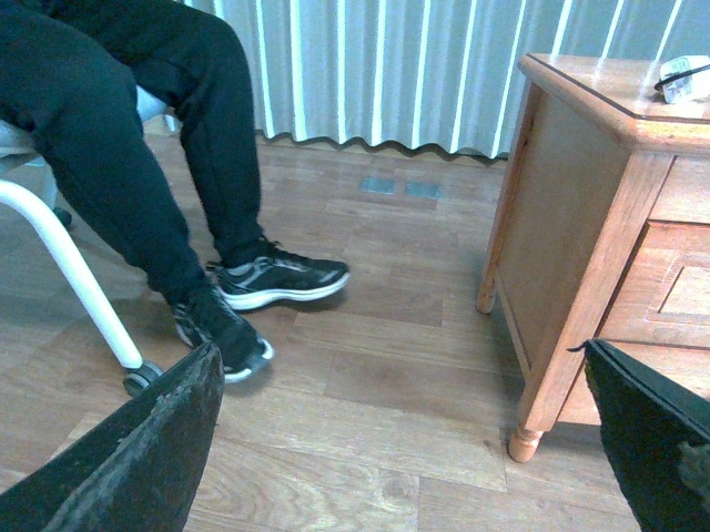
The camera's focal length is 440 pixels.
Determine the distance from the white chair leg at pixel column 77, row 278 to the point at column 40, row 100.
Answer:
about 23.4 centimetres
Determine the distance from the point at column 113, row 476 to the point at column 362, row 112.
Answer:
about 185.3 centimetres
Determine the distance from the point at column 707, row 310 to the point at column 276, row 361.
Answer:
about 64.5 centimetres
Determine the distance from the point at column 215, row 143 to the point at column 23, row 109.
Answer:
about 29.5 centimetres
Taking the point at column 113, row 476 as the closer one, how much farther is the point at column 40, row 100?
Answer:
about 48.3 centimetres
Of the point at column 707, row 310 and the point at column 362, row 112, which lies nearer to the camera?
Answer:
the point at column 707, row 310
